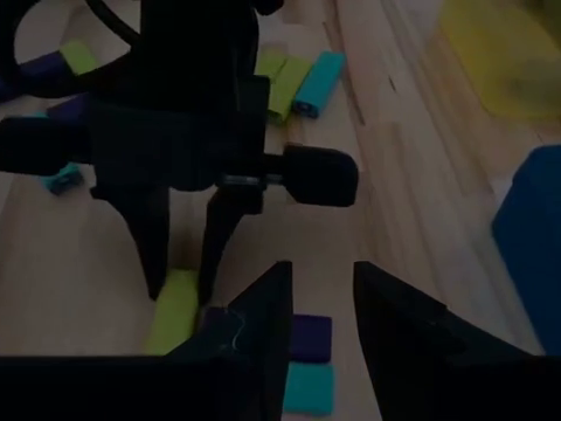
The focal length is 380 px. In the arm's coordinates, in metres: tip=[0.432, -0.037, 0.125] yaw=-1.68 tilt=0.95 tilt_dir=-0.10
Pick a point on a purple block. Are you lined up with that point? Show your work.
Purple block: at (309, 340)
Going straight down, the gripper lands at: (308, 369)
Gap right in the picture ≈ 0.000 m
Gap up in the picture ≈ 0.016 m
Picture right, in the arm's axes = (cos(yaw), sin(yaw)) = (cos(-1.68), sin(-1.68)) = (-0.109, -0.994)
Picture up, in the arm's axes = (-sin(yaw), cos(yaw)) = (0.994, -0.109)
Move = gap right * picture right + gap up * picture up = 0.000 * (-0.109, -0.994) + 0.016 * (0.994, -0.109) = (0.016, -0.002) m
New position = tip + move = (0.432, -0.037) + (0.016, -0.002) = (0.448, -0.039) m
Distance to move = sqrt(0.016^2 + (-0.002)^2) = 0.016 m
Lined up (within 0.02 m)? 0.016 < 0.02, so yes
